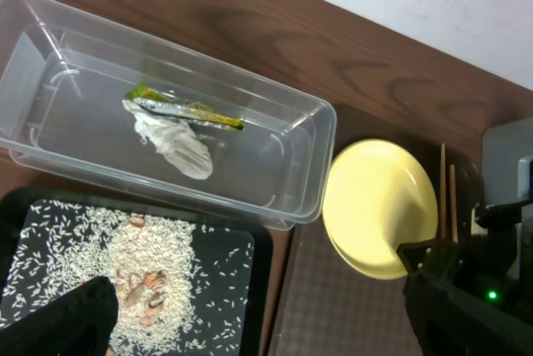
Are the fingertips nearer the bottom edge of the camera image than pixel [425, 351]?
no
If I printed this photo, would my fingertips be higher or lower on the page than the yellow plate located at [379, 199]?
lower
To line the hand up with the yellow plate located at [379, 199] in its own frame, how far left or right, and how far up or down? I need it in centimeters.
right: 17.2 and down: 15.5
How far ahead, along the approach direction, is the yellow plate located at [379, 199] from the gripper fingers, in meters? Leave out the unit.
0.325
